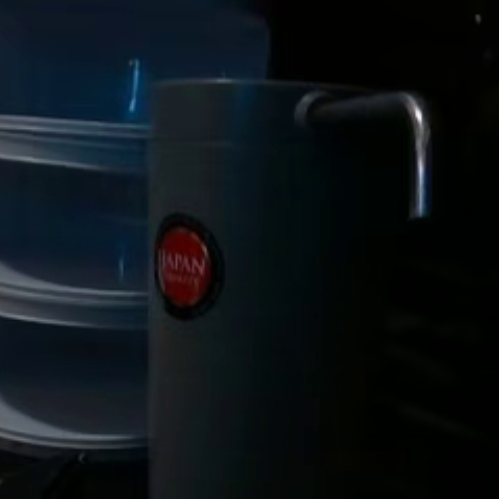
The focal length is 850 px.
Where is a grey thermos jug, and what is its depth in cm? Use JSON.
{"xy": [284, 186], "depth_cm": 36.0}
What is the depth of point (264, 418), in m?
0.385
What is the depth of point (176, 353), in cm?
40.2
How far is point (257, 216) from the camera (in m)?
0.365
